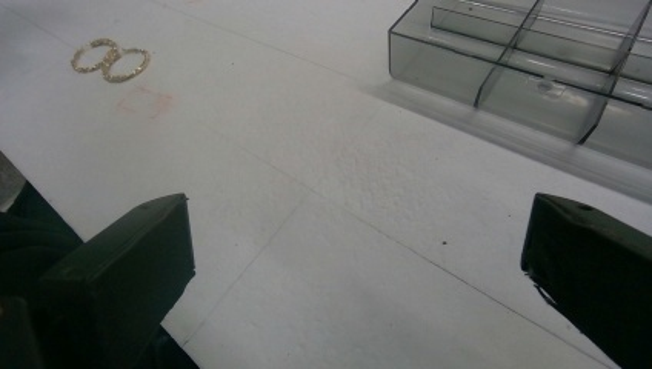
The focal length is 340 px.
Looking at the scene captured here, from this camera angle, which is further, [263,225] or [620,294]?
[263,225]

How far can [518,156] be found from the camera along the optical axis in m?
0.194

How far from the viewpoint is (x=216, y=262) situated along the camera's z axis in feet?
0.626

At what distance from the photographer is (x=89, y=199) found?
9.07 inches

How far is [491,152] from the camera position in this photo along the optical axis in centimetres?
19.8

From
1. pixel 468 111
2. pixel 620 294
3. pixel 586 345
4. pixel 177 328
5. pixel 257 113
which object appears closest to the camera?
pixel 620 294

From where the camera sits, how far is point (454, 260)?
0.558ft

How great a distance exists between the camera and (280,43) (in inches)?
11.21

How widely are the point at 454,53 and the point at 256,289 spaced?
0.170 metres

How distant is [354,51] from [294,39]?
0.057 m

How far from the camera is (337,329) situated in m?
0.162

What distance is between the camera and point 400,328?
0.158 metres

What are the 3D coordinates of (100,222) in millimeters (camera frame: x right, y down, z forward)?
(-148, 25, 219)

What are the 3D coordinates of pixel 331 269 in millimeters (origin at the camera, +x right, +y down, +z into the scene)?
(3, 46, 178)

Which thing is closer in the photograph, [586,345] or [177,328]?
[586,345]

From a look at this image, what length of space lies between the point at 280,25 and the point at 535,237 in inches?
11.08

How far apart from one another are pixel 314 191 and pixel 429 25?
0.167 metres

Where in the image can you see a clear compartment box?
(439, 65)
